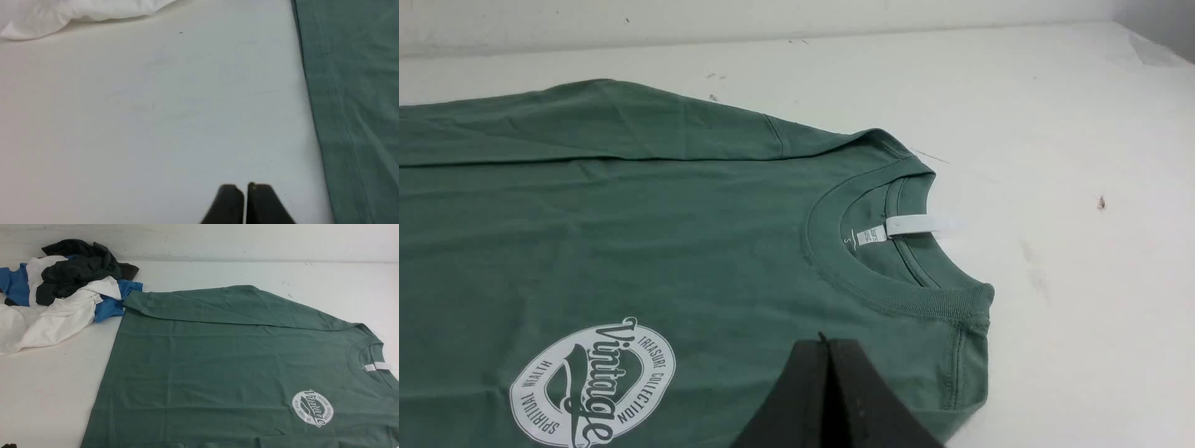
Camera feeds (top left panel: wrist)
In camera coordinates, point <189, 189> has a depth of 0.269 metres.
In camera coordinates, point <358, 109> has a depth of 0.305 metres.
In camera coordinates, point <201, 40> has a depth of 0.392 metres.
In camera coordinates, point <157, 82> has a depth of 0.352 metres.
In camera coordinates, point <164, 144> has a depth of 0.300 metres.
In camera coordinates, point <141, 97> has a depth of 0.339 metres.
